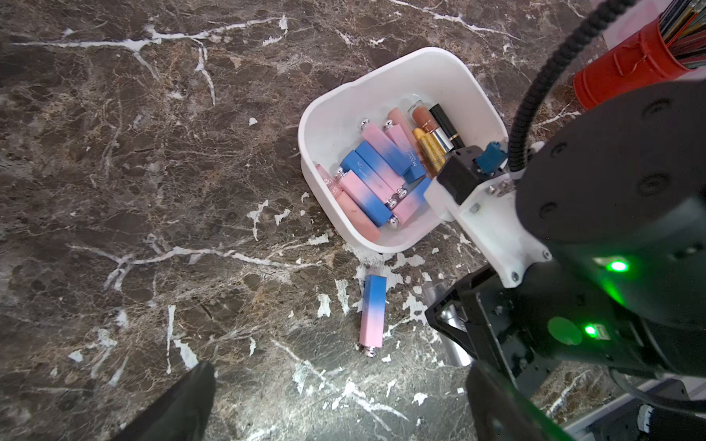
The camera sees the surface at (67, 136) at a depth of 24.1 cm.
Out of the surface at (531, 183) and the surface at (192, 97), closest to the camera is the surface at (531, 183).
The surface at (542, 203) and the surface at (416, 218) are 22.2 cm apart.
